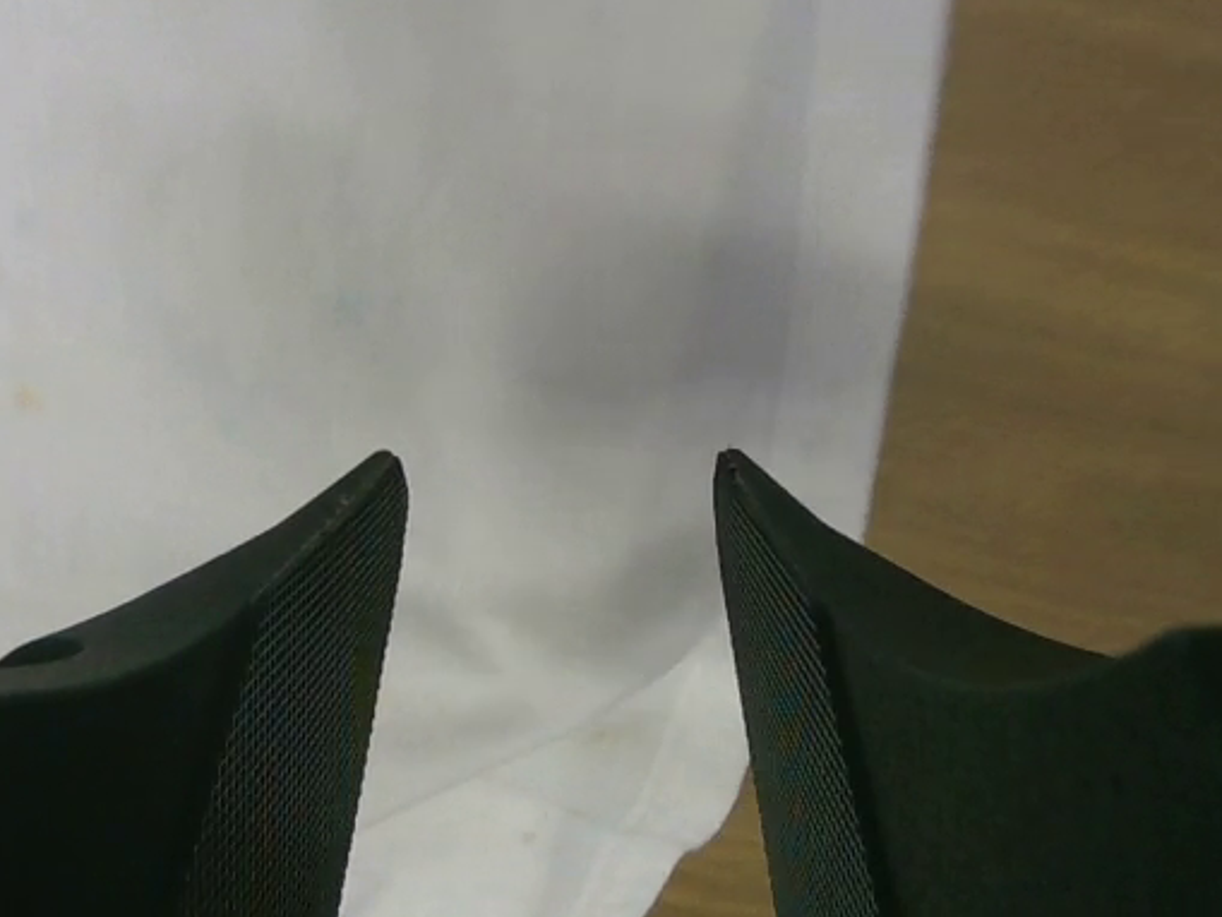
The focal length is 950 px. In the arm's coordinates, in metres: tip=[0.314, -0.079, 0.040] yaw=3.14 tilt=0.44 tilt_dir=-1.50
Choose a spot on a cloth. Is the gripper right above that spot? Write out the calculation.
Cloth: pixel (289, 121)
Going straight down, the gripper lands at: (565, 382)
Offset right in the picture ~ -0.045 m
Offset up in the picture ~ 0.049 m
Picture right, in the arm's axes = (cos(yaw), sin(yaw)) = (cos(3.14), sin(3.14)) = (-1.000, 0.002)
Picture up, in the arm's axes = (-sin(yaw), cos(yaw)) = (-0.002, -1.000)
Move = offset right * picture right + offset up * picture up = -0.045 * (-1.000, 0.002) + 0.049 * (-0.002, -1.000) = (0.045, -0.049) m
Goal = tip + move = (0.314, -0.079) + (0.045, -0.049) = (0.359, -0.128) m
Distance to move = sqrt(0.045**2 + (-0.049)**2) = 0.067 m
Lined up (within 0.02 m)? 0.067 >= 0.02, so no
